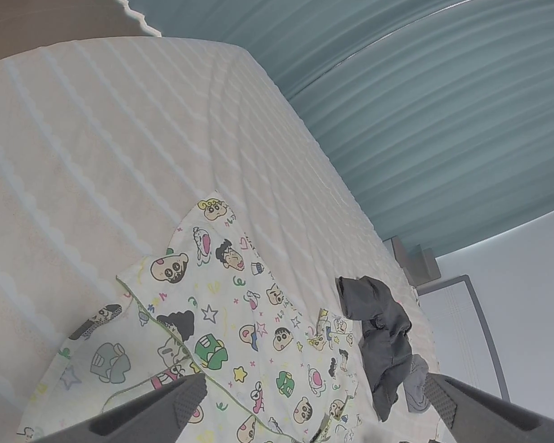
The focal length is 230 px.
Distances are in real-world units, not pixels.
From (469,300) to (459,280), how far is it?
205mm

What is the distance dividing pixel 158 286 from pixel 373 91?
1393 millimetres

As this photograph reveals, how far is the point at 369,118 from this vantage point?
4.164 ft

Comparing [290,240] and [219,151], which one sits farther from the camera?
[290,240]

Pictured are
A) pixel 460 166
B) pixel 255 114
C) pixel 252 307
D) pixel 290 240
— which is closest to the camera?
pixel 252 307

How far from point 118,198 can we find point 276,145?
569 mm

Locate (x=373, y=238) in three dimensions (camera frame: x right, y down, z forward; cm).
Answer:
(53.5, 8.4, 123.1)

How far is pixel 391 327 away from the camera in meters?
0.661

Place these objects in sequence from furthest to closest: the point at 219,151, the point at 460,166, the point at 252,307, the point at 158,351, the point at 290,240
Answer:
the point at 460,166
the point at 290,240
the point at 219,151
the point at 252,307
the point at 158,351

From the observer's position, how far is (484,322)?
1.033 metres

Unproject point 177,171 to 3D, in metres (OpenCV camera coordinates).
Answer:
(-0.176, -0.091, 0.406)

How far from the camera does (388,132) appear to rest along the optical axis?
4.210 feet

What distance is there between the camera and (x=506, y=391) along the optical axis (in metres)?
0.650

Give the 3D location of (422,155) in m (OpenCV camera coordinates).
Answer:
(0.901, -0.452, 1.295)

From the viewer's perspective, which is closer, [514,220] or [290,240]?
[290,240]

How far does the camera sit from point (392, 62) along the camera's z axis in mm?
1055

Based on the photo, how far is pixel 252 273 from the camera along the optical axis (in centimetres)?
41.6

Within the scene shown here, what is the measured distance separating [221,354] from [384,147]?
144.2cm

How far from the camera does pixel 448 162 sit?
4.145 ft

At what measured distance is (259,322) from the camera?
0.382m

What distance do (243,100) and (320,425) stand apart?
90.3 centimetres

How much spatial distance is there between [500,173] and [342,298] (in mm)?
1555

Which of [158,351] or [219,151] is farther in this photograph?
[219,151]
